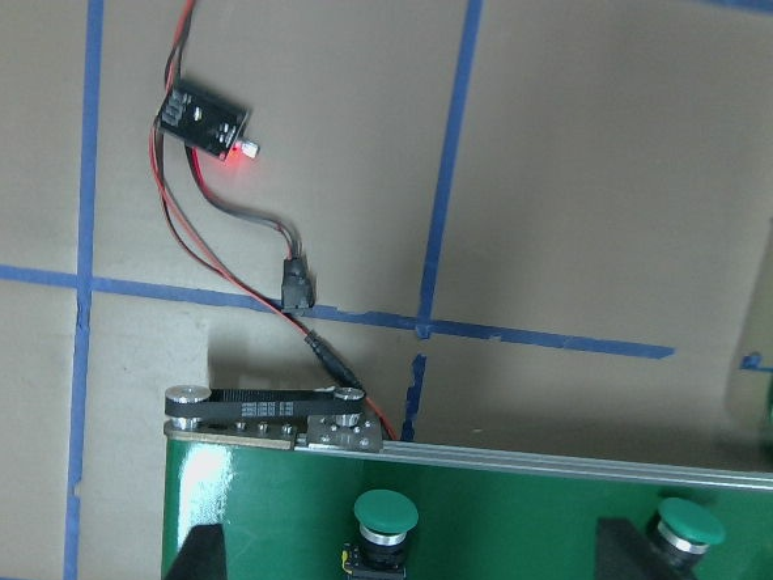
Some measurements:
In the gripper's forward direction, the gap from the tips to the green button at (x=385, y=511) measures 208 mm.
